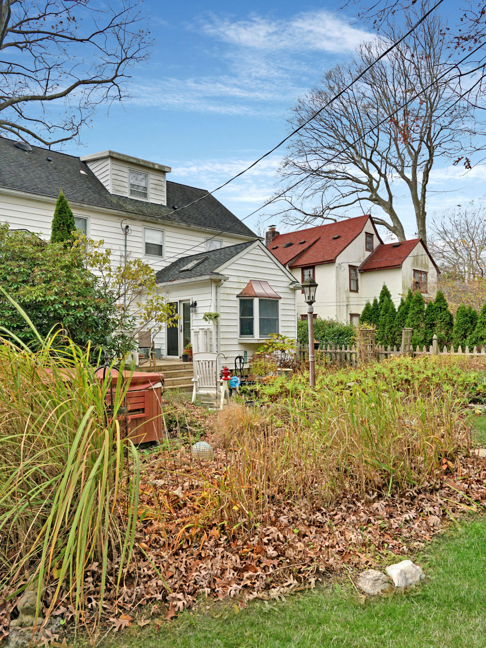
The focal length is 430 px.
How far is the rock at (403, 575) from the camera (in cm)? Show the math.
Edge pixels: (391, 579), (421, 568)
True span ≈ 18.2 cm
Span in pixels = √((421 − 391)² + (579 − 568)²) = 32 px
Distance = focal length × true span / span in pixels = 430 × 18.2 / 32 = 244.6 cm
